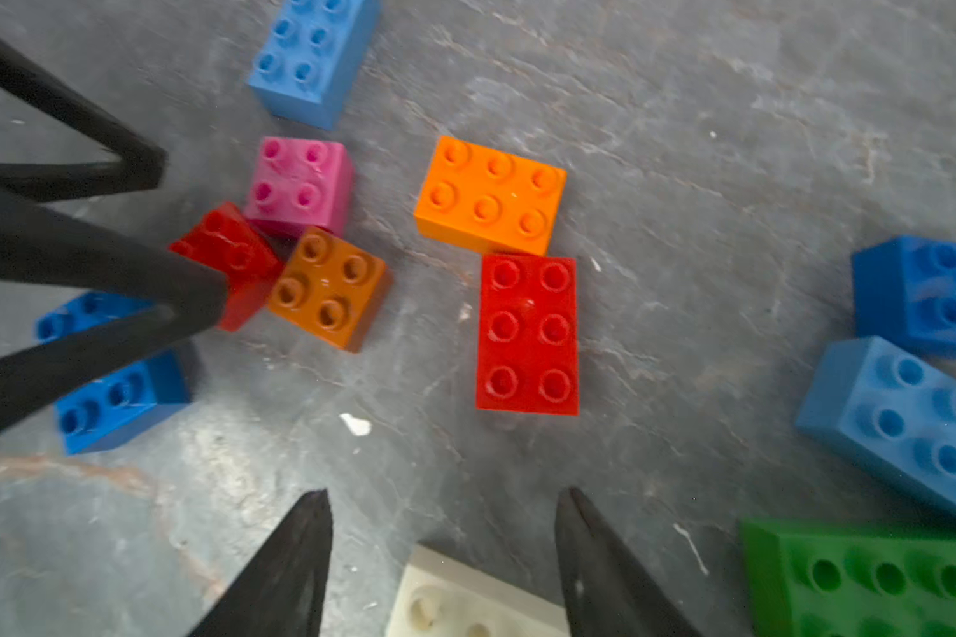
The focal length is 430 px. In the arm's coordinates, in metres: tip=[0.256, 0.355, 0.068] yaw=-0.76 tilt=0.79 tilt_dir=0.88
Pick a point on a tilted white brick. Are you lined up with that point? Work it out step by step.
Tilted white brick: pixel (471, 600)
Where the gripper would land, going straight down: (454, 480)
Error right in the picture ≈ 0.006 m
Error up in the picture ≈ -0.027 m
Picture right, in the arm's axes = (cos(yaw), sin(yaw)) = (cos(-0.76), sin(-0.76)) = (0.725, -0.689)
Picture up, in the arm's axes = (-sin(yaw), cos(yaw)) = (0.689, 0.725)
Move = error right * picture right + error up * picture up = 0.006 * (0.725, -0.689) + (-0.027) * (0.689, 0.725) = (-0.014, -0.024) m
Target = tip + move = (0.256, 0.355) + (-0.014, -0.024) = (0.242, 0.331) m
Distance to move = sqrt((-0.014)^2 + (-0.024)^2) = 0.028 m
Lined up (within 0.02 m)? 0.028 >= 0.02, so no
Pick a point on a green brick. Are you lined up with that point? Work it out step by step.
Green brick: pixel (894, 588)
Where the gripper would land, going straight down: (454, 480)
Error right in the picture ≈ 0.120 m
Error up in the picture ≈ -0.020 m
Picture right, in the arm's axes = (cos(yaw), sin(yaw)) = (cos(-0.76), sin(-0.76)) = (0.725, -0.689)
Picture up, in the arm's axes = (-sin(yaw), cos(yaw)) = (0.689, 0.725)
Move = error right * picture right + error up * picture up = 0.120 * (0.725, -0.689) + (-0.020) * (0.689, 0.725) = (0.073, -0.097) m
Target = tip + move = (0.256, 0.355) + (0.073, -0.097) = (0.329, 0.258) m
Distance to move = sqrt(0.073^2 + (-0.097)^2) = 0.121 m
Lined up (within 0.02 m)? 0.121 >= 0.02, so no
